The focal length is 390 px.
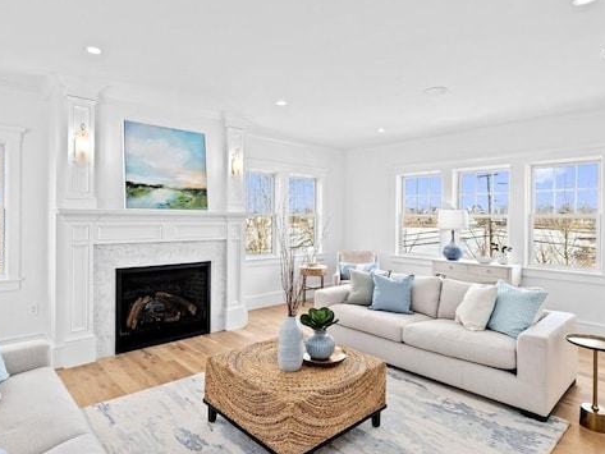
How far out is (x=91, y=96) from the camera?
3.60m

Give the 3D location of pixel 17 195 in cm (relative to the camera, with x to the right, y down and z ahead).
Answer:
(-281, -32, 375)

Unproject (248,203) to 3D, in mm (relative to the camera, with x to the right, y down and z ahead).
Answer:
(-806, -349, 5774)

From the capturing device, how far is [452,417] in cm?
279

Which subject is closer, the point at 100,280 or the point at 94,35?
the point at 94,35

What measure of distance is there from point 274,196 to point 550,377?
4236 mm

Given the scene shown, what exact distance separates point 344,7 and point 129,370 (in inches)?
135

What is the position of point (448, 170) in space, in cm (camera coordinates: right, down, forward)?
(215, -84, 577)

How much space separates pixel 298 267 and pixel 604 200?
4.02m

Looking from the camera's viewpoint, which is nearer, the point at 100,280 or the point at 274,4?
the point at 274,4

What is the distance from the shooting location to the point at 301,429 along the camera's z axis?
6.94 feet

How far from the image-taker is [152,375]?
3.44 m

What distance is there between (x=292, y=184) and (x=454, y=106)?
9.36 feet

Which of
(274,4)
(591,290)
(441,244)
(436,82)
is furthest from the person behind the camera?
(441,244)

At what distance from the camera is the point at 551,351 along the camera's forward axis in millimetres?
2754

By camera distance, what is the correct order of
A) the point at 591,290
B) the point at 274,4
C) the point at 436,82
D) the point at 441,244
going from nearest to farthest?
the point at 274,4, the point at 436,82, the point at 591,290, the point at 441,244

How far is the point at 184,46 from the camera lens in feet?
9.20

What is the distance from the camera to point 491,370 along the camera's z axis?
9.77ft

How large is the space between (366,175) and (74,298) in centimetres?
477

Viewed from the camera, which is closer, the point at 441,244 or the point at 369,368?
the point at 369,368

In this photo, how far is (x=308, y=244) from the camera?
259 inches

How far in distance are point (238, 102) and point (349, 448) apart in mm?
3364

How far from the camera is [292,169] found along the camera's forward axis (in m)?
6.23
